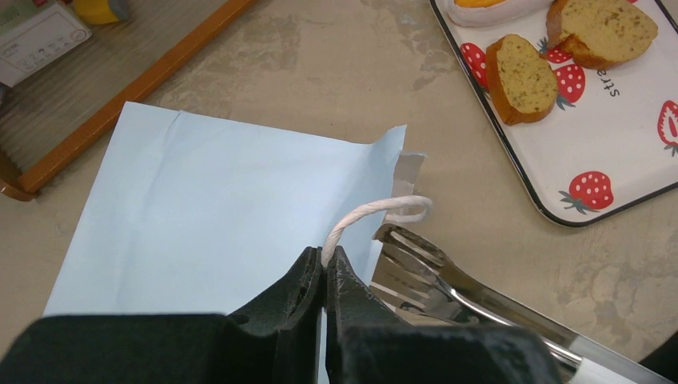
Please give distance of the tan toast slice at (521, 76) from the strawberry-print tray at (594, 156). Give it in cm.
about 12.7cm

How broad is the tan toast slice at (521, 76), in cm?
about 7.5cm

